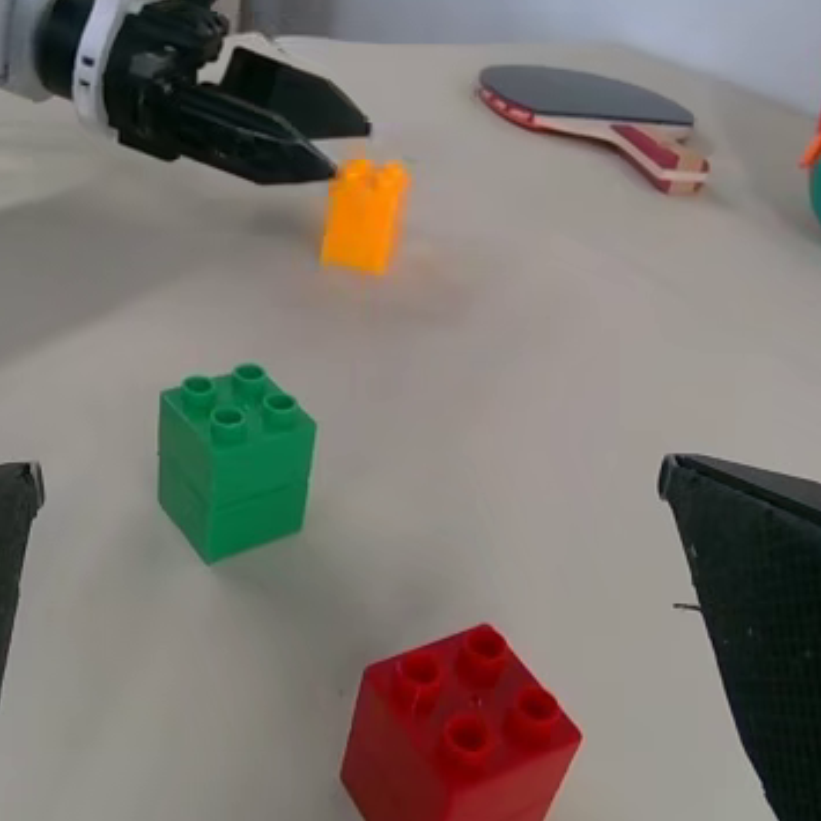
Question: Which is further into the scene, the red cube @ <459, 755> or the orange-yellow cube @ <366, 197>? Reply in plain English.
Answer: Looking at the red cube @ <459, 755> and the orange-yellow cube @ <366, 197>, the one further back is the orange-yellow cube.

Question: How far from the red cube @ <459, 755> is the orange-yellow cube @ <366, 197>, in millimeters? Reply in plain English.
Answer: The orange-yellow cube @ <366, 197> and the red cube @ <459, 755> sit about 276mm from each other.

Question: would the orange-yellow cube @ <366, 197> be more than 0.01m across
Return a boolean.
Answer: True

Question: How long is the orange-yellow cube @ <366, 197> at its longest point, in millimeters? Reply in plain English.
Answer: End to end, the orange-yellow cube @ <366, 197> spans about 45mm.

